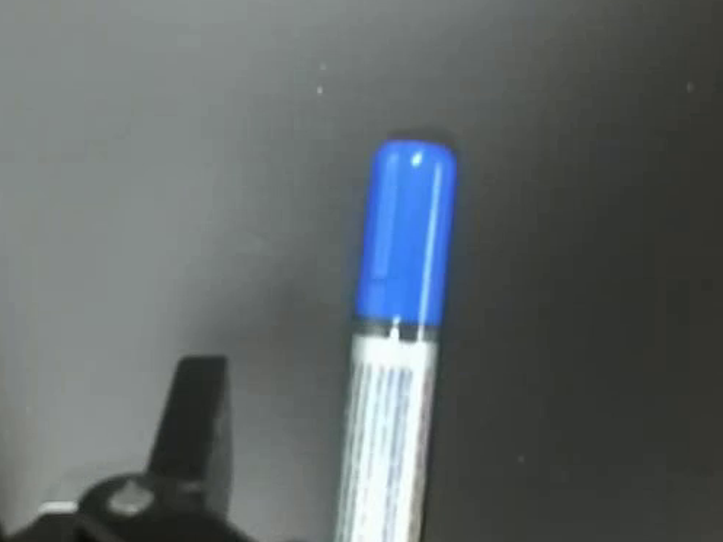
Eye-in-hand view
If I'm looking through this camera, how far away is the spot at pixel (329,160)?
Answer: ~8.9 inches
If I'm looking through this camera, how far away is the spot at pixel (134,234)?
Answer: ~8.9 inches
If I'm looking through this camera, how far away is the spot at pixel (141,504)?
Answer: ~4.5 inches
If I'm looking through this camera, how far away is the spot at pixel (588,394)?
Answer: ~9.0 inches
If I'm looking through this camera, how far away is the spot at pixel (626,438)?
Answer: ~9.0 inches
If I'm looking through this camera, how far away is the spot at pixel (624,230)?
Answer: ~9.0 inches
